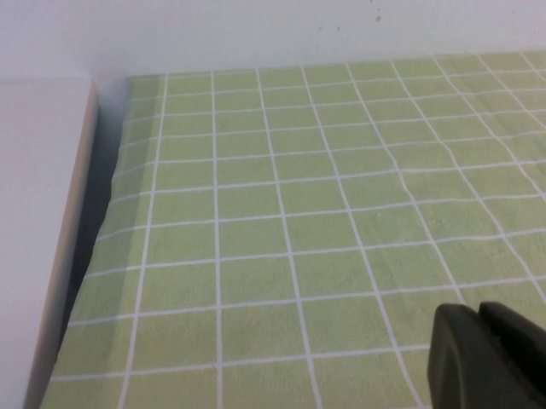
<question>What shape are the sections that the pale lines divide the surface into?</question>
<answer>Four-sided, like squares or rectangles</answer>
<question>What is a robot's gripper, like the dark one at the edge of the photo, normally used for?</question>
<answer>Grasping and holding objects</answer>
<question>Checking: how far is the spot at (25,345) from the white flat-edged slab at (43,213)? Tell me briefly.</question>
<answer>About 12.4 centimetres apart.</answer>
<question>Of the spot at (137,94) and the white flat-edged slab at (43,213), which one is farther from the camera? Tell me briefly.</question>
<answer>The spot at (137,94) is more distant.</answer>
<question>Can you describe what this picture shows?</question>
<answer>A green surface marked with a grid of pale lines, with a plain whitish object along the left edge and a dark gripper part in the lower right corner.</answer>
